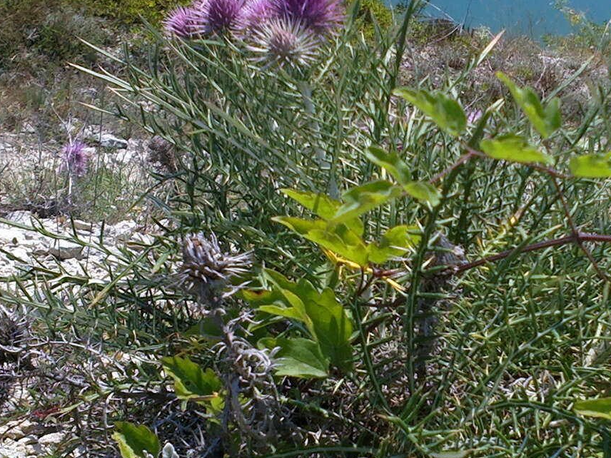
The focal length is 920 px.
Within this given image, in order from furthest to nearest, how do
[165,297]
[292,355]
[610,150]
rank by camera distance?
[165,297]
[610,150]
[292,355]

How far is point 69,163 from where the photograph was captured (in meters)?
3.15

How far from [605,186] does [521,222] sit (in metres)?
0.18

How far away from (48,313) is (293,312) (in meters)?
0.72

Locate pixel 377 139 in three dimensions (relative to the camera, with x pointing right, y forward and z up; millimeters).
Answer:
(129, 1624, 158)

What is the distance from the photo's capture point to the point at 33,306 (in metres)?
1.84

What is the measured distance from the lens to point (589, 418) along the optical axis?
1.33 meters

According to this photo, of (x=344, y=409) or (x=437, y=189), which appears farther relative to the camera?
(x=344, y=409)

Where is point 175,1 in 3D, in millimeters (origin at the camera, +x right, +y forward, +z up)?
(-1020, 7599, 1832)

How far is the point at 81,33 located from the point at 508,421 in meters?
6.30

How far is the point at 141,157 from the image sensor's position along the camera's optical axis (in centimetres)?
452

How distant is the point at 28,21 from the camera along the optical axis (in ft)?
24.2

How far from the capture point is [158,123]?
1.86m

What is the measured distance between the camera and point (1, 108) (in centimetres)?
574

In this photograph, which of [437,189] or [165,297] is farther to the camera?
[165,297]

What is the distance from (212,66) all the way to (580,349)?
2.87 ft

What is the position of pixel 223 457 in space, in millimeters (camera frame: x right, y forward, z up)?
(-139, 1677, -402)

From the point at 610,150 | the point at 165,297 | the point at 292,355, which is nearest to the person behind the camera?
the point at 292,355

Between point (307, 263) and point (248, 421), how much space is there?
30 cm

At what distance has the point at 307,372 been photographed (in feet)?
3.99

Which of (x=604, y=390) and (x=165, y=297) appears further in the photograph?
(x=165, y=297)

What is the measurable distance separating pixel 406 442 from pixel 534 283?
33cm

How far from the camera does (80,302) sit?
6.25ft
